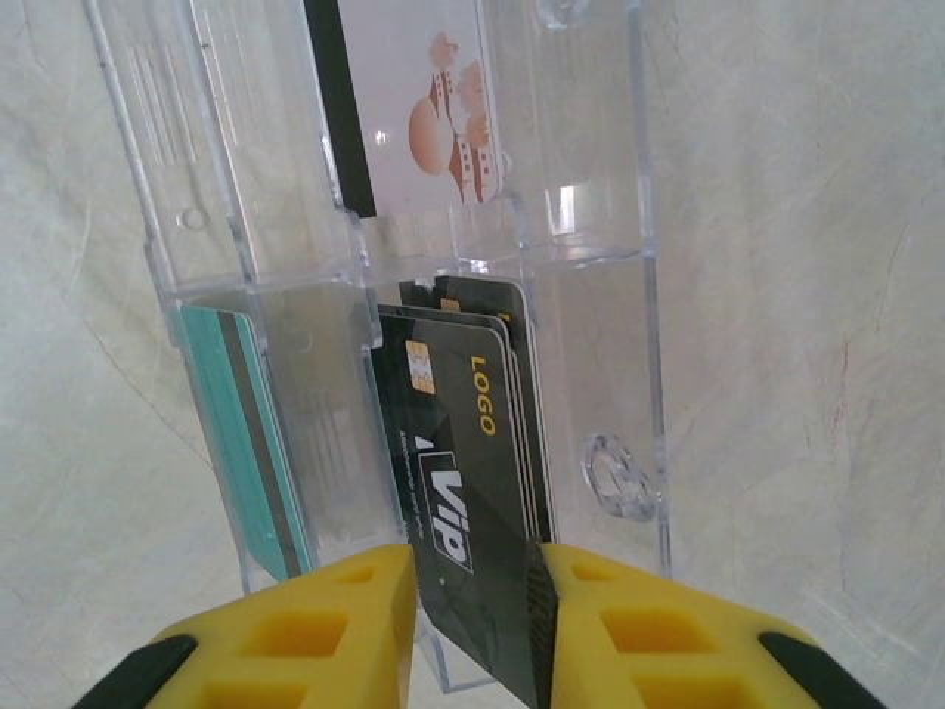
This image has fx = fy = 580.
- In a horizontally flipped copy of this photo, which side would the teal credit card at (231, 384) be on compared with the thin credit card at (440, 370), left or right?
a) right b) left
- a
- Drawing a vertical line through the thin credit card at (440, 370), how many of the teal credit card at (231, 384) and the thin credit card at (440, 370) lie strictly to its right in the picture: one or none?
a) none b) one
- a
